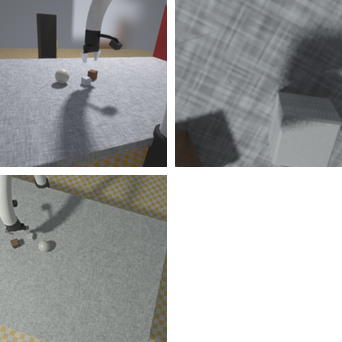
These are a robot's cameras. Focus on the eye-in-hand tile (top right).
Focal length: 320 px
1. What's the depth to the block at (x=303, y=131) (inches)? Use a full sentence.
The distance between the lens and the block at (x=303, y=131) is 6.9 inches.
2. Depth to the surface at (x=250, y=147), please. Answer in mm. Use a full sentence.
The distance between the lens and the surface at (x=250, y=147) is 216 millimetres.
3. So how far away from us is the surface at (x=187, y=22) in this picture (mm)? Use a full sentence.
The distance between the lens and the surface at (x=187, y=22) is 182 millimetres.
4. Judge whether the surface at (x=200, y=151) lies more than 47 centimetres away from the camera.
nope
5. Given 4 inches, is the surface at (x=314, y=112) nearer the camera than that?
nope
